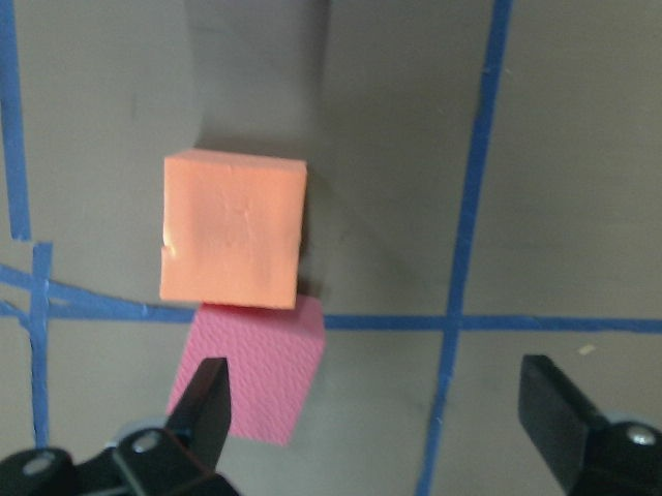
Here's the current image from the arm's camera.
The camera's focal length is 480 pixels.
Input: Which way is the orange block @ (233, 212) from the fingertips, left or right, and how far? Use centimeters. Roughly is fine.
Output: Left: 6 cm
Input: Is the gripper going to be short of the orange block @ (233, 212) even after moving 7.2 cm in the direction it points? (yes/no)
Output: No
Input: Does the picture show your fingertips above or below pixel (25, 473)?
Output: Above
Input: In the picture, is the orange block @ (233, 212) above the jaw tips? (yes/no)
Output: Yes
